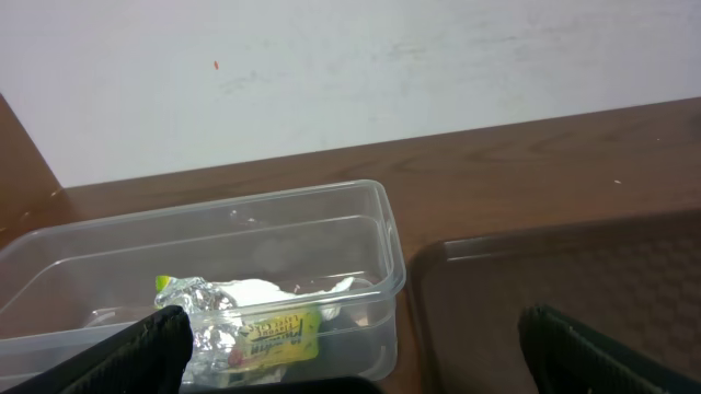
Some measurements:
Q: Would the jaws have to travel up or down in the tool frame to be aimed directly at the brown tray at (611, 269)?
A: down
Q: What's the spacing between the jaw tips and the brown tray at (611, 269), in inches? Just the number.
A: 12.1
